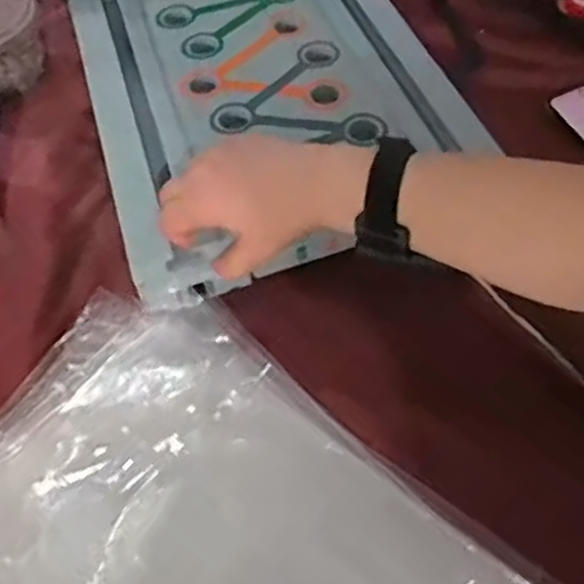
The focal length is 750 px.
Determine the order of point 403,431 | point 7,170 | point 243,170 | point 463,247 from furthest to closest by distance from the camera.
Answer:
point 7,170
point 403,431
point 243,170
point 463,247

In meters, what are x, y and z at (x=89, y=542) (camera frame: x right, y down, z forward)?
(-0.123, 0.151, 0.495)

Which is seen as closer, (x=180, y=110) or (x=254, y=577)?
(x=254, y=577)

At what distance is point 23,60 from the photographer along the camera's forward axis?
783mm

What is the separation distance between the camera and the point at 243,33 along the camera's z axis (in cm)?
70.4

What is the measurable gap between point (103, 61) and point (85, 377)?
1.011 ft

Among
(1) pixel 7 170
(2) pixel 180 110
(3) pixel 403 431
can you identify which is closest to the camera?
(3) pixel 403 431

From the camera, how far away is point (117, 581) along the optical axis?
48.4cm

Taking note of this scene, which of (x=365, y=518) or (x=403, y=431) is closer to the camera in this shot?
(x=365, y=518)

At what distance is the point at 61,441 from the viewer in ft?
1.74

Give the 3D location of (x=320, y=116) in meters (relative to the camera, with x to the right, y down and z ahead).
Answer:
(0.024, -0.151, 0.632)

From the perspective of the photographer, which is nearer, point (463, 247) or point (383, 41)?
point (463, 247)

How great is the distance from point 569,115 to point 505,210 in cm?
33.2

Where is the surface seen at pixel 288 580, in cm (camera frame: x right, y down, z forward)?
(-0.1, 16.9, 47.7)

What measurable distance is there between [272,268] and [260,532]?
20.0 centimetres

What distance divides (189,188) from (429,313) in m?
0.21

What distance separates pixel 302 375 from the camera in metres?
0.59

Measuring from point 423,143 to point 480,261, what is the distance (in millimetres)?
193

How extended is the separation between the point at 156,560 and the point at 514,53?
0.58 meters

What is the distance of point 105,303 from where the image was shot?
568 millimetres

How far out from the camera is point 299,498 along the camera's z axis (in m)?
0.49

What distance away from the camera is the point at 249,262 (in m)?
0.53

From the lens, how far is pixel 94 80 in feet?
2.24
